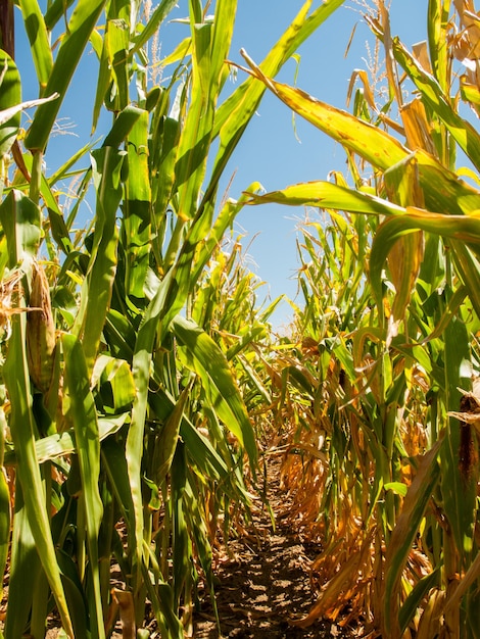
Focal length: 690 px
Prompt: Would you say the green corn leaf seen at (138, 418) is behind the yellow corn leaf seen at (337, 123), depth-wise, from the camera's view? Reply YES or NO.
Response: YES

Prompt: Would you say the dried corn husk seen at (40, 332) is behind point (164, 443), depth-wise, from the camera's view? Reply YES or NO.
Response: NO

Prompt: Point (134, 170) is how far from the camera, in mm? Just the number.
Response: 1565

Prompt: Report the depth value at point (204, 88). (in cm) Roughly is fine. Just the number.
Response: 137

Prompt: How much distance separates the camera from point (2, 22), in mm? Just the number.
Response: 1335

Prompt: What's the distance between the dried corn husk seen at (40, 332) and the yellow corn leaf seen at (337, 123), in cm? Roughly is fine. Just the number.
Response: 62

